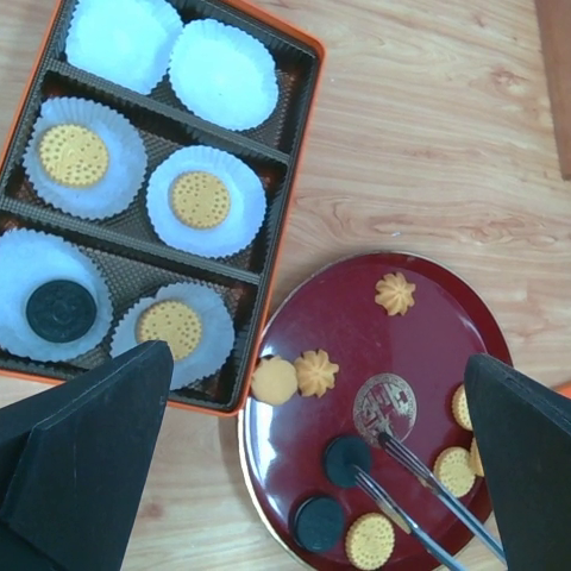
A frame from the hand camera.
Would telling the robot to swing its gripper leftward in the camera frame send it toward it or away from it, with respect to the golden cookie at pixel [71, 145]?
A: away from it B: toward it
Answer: B
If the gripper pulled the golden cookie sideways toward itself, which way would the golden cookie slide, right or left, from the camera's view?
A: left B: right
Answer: B
